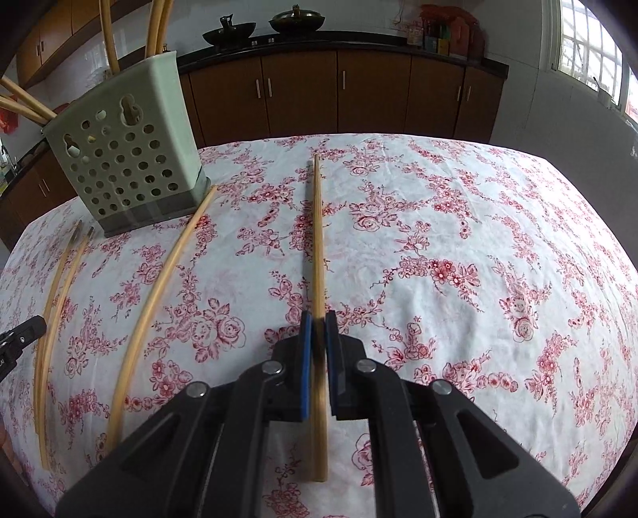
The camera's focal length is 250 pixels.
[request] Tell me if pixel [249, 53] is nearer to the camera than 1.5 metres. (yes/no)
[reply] yes
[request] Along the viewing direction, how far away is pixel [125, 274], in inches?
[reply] 6.1 inches
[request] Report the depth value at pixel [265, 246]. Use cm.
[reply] 16.9 centimetres
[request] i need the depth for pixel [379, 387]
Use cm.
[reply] 6.8 centimetres
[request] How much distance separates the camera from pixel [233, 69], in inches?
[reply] 34.6 inches
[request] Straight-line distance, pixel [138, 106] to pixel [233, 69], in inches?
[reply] 46.0 inches
